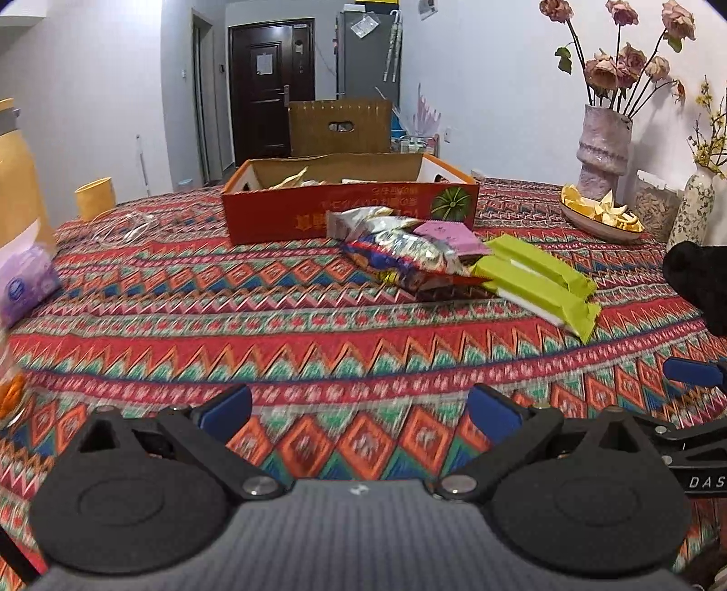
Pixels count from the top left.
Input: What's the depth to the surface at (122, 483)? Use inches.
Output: 1.9 inches
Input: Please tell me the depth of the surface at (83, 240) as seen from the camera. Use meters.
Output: 0.459 meters
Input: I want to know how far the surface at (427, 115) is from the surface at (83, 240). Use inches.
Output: 87.2 inches
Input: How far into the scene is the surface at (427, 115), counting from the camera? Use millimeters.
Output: 2068 millimeters
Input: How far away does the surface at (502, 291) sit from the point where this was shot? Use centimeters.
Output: 31.2 centimeters
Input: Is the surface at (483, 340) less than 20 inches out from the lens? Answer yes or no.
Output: yes
